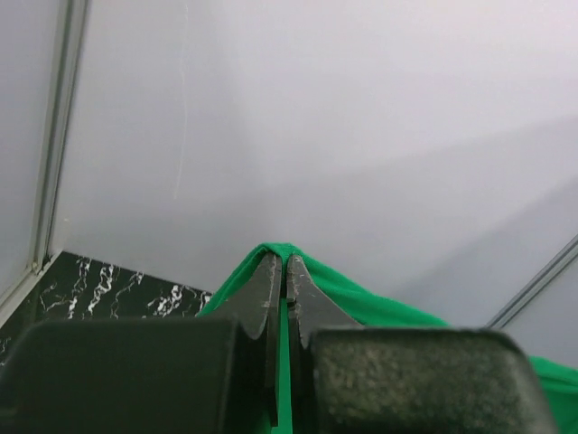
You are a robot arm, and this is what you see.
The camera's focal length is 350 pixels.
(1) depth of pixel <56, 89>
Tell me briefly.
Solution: 23.4 inches from the camera.
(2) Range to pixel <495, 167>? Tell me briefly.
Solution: The camera is 30.3 inches from pixel <495, 167>.
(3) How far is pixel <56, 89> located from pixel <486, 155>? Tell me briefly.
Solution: roughly 33.1 inches
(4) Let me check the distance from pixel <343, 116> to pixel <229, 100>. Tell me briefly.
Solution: Roughly 8.6 inches in a straight line.
